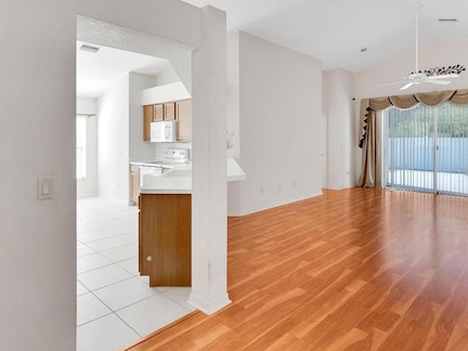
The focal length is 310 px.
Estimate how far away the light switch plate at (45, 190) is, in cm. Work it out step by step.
Edges: (45, 178), (45, 199)
Physical span ≈ 11.7 cm
Span in pixels = 199 - 178 = 21 px
Distance from the camera = focal length × physical span / span in pixels = 310 × 11.7 / 21 = 172.7 cm
